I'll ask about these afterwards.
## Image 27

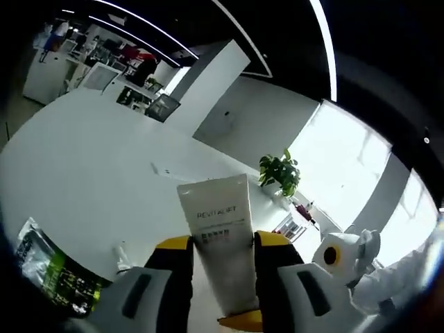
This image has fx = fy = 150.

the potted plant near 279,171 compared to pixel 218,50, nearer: The potted plant near 279,171
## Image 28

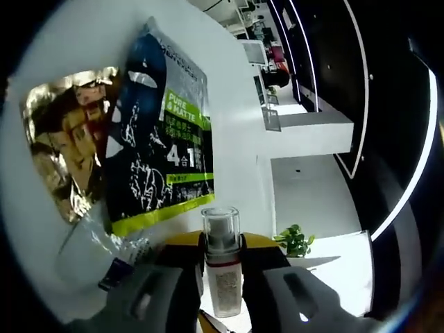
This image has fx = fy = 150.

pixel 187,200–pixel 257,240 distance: 0.06m
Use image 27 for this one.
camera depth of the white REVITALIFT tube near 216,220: 0.10m
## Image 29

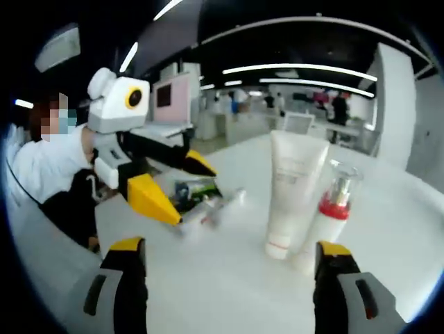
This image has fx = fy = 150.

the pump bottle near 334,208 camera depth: 0.12m
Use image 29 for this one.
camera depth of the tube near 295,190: 0.15m
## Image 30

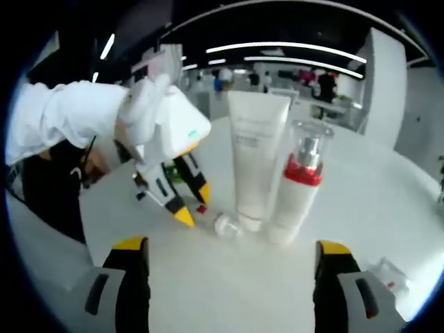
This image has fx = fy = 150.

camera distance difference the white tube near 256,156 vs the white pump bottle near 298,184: 0.02m
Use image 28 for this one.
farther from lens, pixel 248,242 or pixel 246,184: Pixel 246,184
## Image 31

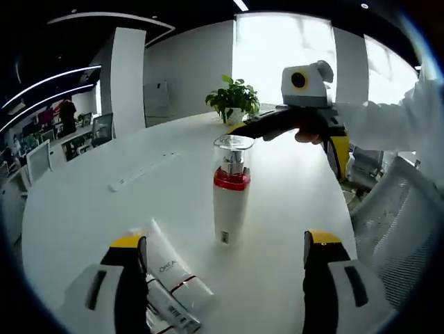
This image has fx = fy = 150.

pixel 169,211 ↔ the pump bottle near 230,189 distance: 0.18m
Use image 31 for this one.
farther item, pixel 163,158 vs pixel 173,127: Pixel 173,127
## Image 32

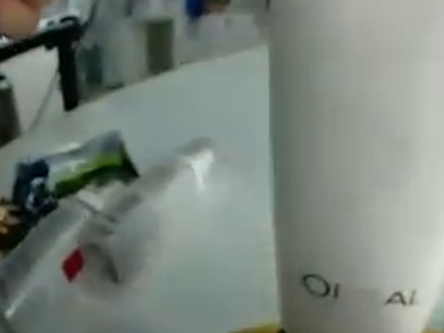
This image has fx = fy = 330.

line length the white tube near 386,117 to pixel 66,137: 0.39m
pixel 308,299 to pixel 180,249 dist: 0.12m
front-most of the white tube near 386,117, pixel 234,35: The white tube near 386,117
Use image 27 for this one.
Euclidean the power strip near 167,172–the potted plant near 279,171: 0.83m
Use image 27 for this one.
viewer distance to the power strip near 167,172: 0.42m
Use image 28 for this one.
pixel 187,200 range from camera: 0.12m
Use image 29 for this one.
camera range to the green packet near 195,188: 0.39m
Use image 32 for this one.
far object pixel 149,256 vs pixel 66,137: Pixel 66,137
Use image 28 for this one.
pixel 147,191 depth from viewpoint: 0.08m
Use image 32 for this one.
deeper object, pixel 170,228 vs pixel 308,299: Pixel 170,228
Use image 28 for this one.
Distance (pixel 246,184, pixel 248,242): 0.23m
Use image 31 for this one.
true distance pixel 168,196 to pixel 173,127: 0.76m
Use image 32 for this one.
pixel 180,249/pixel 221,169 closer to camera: Pixel 180,249
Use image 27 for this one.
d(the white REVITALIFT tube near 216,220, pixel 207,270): 0.04m
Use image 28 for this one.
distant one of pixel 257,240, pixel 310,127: Pixel 310,127
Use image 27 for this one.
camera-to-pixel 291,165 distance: 1.03m
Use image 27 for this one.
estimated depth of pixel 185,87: 2.48m
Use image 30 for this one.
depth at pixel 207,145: 0.46m
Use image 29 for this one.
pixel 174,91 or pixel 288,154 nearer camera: Pixel 288,154
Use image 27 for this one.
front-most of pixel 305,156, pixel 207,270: Pixel 207,270
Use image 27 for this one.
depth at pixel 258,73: 3.10m
